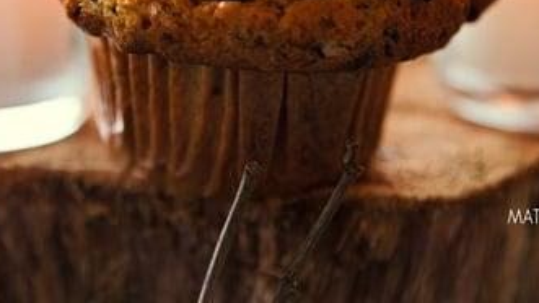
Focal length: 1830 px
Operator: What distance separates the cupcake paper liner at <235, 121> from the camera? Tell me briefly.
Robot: It's about 0.361 m away.
